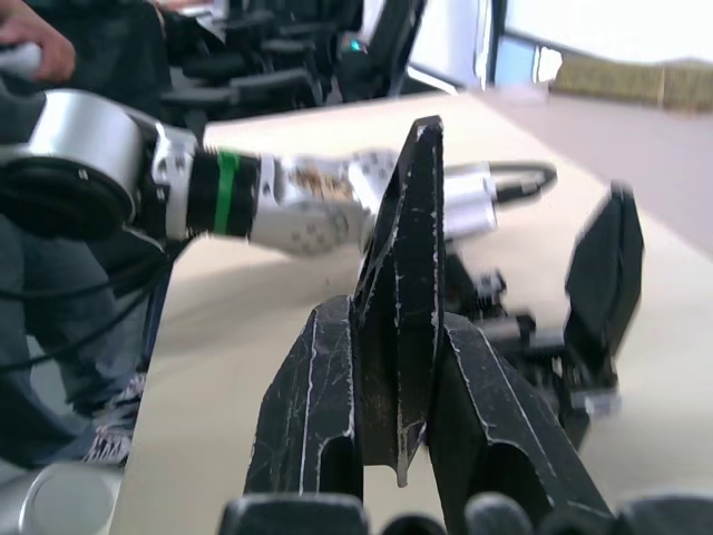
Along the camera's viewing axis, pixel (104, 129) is 232 mm out.
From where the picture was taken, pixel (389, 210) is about 77 mm away.
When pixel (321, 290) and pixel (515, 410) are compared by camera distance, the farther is pixel (321, 290).
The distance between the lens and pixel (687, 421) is 219 mm.
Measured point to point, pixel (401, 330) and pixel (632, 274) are 113 mm apart.
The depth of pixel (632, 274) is 146 mm.
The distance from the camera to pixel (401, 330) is 71 mm.
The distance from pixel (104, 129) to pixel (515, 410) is 253 mm.
